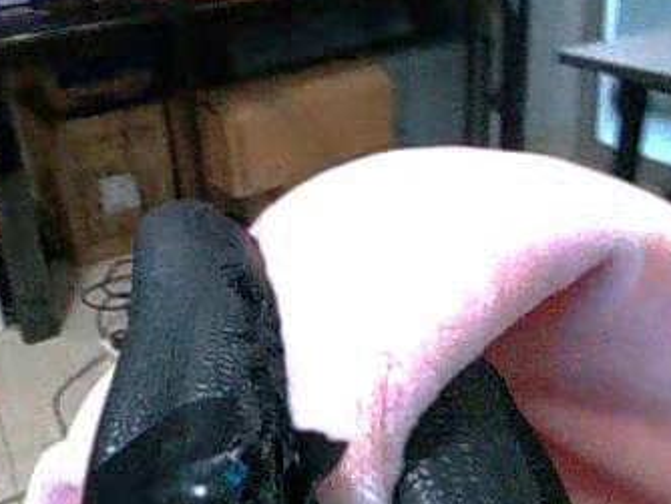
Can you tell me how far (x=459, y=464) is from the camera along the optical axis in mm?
66

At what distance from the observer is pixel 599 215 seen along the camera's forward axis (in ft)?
0.257

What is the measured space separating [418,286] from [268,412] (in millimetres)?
16

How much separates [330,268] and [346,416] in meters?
0.016

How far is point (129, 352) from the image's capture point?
0.071 m

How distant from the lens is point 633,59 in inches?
39.19

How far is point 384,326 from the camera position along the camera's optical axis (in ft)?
0.214

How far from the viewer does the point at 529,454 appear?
0.226 ft

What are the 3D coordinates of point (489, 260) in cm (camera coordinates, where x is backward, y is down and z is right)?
(-7.2, 0.1, 1.3)

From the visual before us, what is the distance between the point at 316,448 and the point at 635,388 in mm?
43

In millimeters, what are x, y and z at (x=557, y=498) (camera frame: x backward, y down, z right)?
(-66, 18, 16)

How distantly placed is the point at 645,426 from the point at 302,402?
46mm

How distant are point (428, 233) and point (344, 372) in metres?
0.017

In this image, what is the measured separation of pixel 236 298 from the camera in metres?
0.071

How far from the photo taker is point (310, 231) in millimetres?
78

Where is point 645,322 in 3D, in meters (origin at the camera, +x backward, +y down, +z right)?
(-0.084, 0.006, 0.029)

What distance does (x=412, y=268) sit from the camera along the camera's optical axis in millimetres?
70

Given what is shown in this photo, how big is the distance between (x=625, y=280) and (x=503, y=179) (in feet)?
0.053
